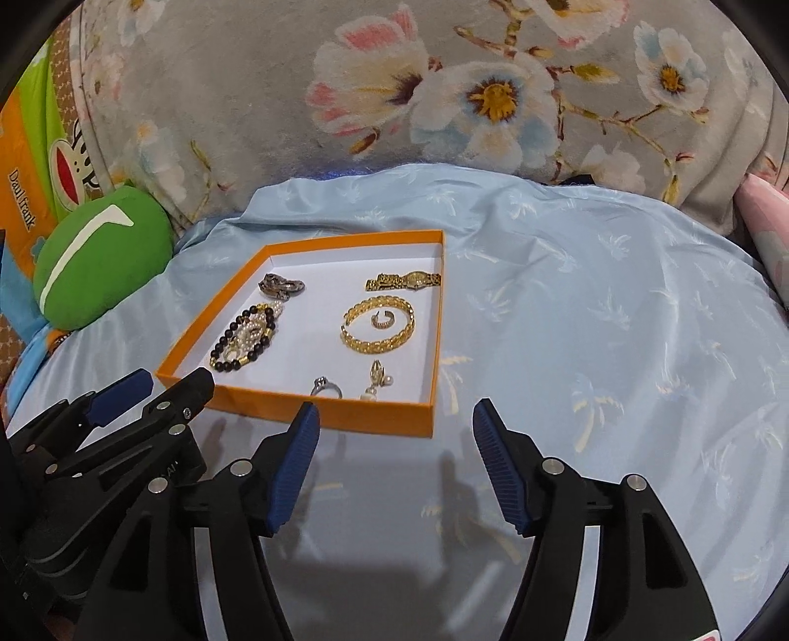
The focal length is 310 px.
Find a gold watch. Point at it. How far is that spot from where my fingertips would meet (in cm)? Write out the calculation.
Where the fingertips would meet: pixel (399, 415), depth ≈ 12.9 cm
Gold watch: pixel (417, 279), depth ≈ 26.7 cm
Forward = object depth - fingertip depth = 26.7 - 12.9 = 13.8 cm
Right of the fingertips ≈ 1.8 cm
Down from the fingertips ≈ -8.3 cm
Total distance = √(forward² + right² + down²) = √(13.8² + 1.8² + (-8.3)²) = 16.2 cm
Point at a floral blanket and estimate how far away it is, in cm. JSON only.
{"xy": [206, 103], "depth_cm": 30.7}
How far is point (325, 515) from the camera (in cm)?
12.8
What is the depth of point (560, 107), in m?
0.29
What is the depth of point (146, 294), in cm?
34.4
